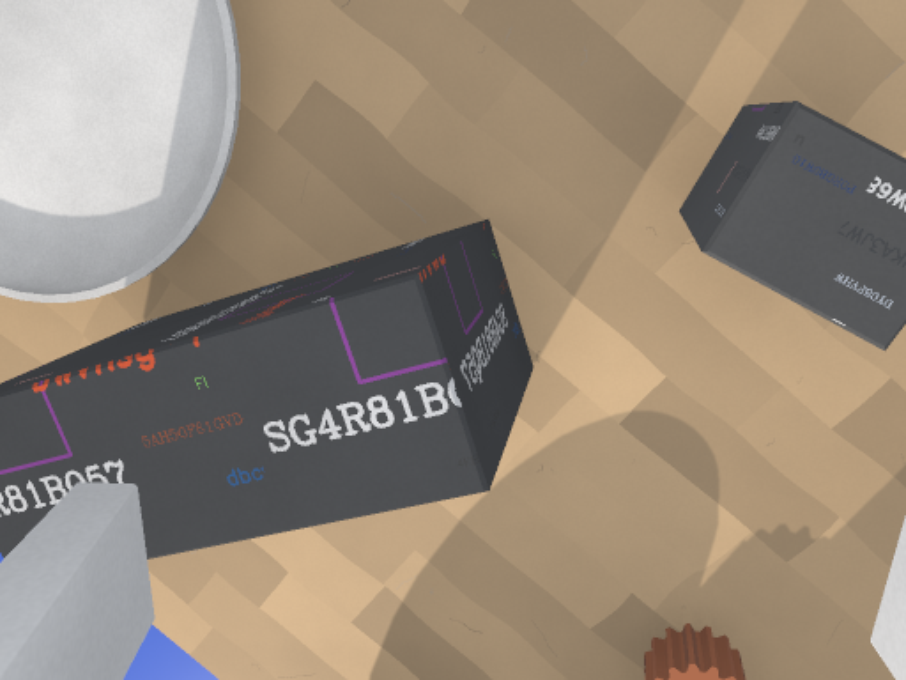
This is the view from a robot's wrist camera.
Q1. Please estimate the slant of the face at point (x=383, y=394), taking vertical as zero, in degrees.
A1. 90°.

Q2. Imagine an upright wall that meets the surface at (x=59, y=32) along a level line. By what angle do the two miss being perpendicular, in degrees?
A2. 0°.

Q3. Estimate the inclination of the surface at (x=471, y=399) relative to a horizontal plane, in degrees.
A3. 90°.

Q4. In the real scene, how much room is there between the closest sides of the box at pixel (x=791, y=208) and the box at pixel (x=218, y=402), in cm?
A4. 5 cm.

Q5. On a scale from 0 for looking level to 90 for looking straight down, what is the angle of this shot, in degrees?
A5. 70°.

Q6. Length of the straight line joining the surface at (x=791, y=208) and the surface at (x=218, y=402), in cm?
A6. 11 cm.

